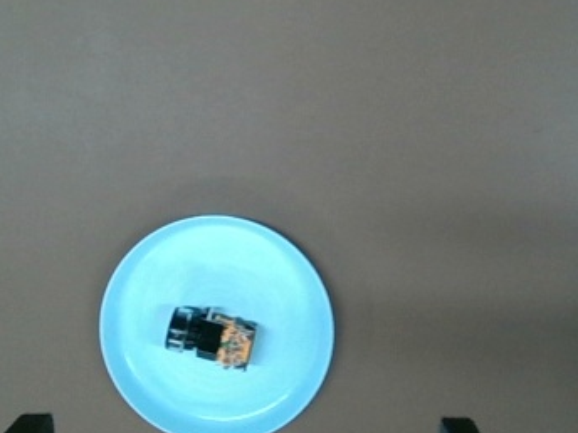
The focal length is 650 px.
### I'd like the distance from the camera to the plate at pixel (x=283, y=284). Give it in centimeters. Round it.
53 cm

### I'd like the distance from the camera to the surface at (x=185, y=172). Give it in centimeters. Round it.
53 cm

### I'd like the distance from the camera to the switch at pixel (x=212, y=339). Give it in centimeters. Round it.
51 cm

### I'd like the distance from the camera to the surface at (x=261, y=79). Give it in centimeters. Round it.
52 cm

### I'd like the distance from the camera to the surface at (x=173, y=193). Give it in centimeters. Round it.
53 cm

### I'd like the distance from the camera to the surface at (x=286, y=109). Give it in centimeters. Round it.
52 cm

